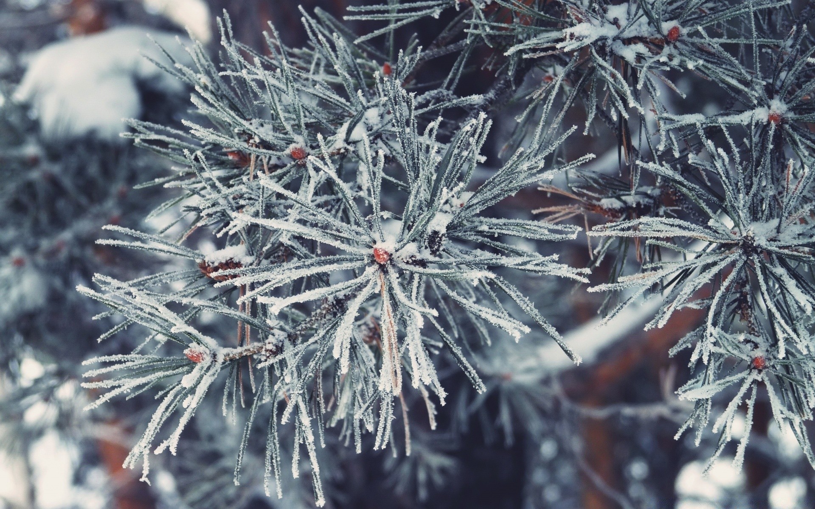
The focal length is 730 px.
How distant is the clump of snow at column 97, row 81 from the spot at column 92, row 140? Tell me briefly.
Looks like 5.1cm.
Estimate how far from the lens the clump of snow at column 97, row 81 is. Tell me briefly.
About 58.2cm from the camera.
Looking at this photo, is the spot at column 226, row 328 or the spot at column 391, row 383 farther from where the picture was taken? Tell me briefly.
The spot at column 226, row 328, I'd say.
Now find how far the spot at column 77, row 87 is from the spot at column 226, row 328. Tell me briefly.
Around 22.7cm, point to point.
What distance separates the spot at column 92, row 140 from the camera? Tell me briefly.
About 56.9cm.
